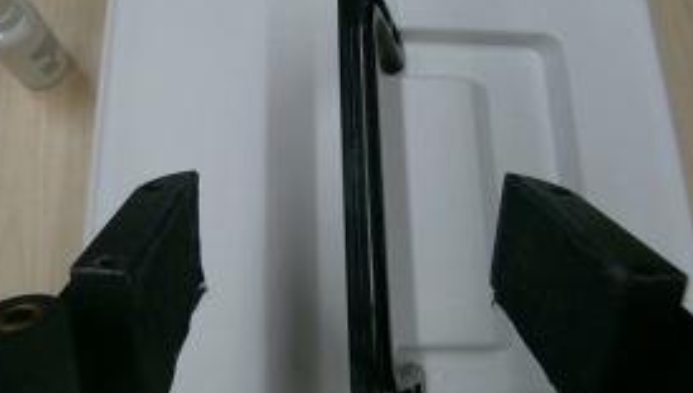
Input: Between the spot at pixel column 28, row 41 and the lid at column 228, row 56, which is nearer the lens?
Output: The nearer one is the lid at column 228, row 56.
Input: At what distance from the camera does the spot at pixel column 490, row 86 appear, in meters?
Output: About 0.176 meters.
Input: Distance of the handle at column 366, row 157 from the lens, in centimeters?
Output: 12.3 centimeters from the camera.
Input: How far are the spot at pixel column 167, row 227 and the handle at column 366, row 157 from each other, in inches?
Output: Straight line: 2.2 inches.
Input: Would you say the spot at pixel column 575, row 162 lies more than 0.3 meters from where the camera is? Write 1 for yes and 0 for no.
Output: 0
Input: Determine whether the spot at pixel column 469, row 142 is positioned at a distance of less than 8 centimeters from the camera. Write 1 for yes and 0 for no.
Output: 0
